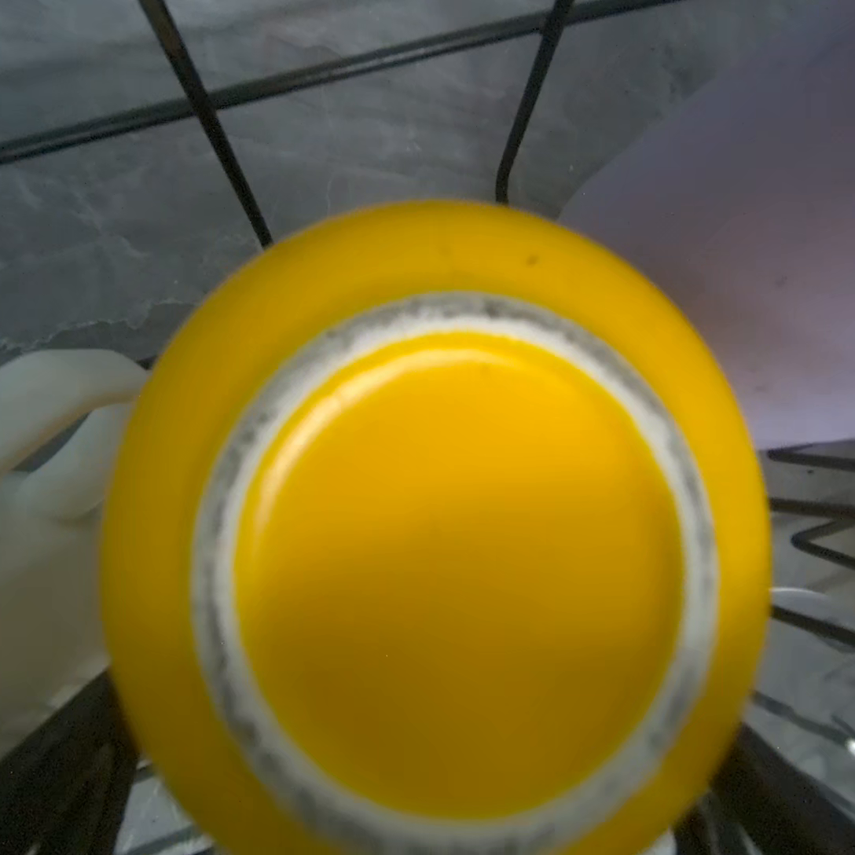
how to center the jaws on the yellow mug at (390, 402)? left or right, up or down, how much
left: 0.0 in and up: 2.5 in
